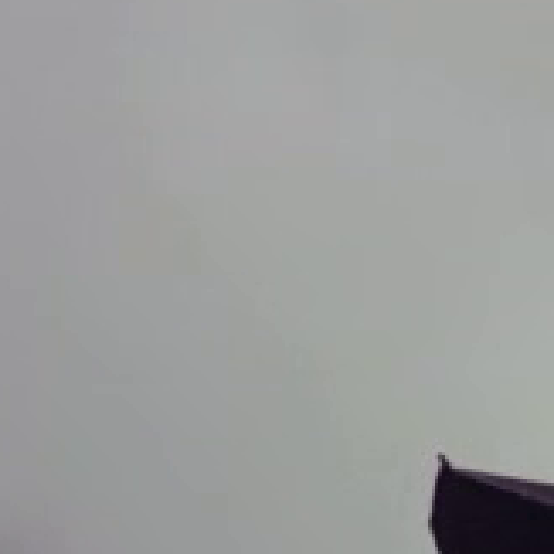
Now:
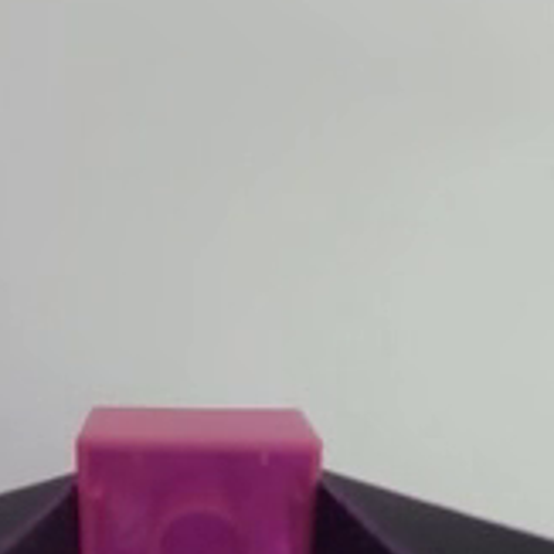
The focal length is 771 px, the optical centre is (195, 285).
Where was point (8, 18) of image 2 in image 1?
[165, 253]
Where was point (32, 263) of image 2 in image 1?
[168, 417]
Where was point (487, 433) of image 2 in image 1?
hidden
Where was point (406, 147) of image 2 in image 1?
[438, 343]
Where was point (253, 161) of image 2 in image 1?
[323, 354]
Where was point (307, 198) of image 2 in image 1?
[360, 380]
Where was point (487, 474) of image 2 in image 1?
out of view
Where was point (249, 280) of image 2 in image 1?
[313, 435]
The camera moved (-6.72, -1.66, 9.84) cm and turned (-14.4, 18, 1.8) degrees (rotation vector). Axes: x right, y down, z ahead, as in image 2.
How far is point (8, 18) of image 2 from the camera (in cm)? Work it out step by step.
Same point in image 1: (165, 253)
Lens distortion: too large to triangulate
Depth by eye ≈ 22.6 cm
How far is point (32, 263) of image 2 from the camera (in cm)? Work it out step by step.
Same point in image 1: (168, 417)
Lens distortion: small
Without the rotation = (168, 417) rotated by (14.4, -18, -1.8) degrees = (-84, 227)
Parallax in x = -84 − 32 = -116 px
Pixels from centre = -84 − 195 = -279 px
Depth = (focal length × move right − pixels from centre × move ahead) / parallax = (771 × (-6.72) − (-279) × 9.84) / (-116) = (-5181.12 − (-2745.36)) / (-116) = -2435.76 / (-116) = 21.0 cm
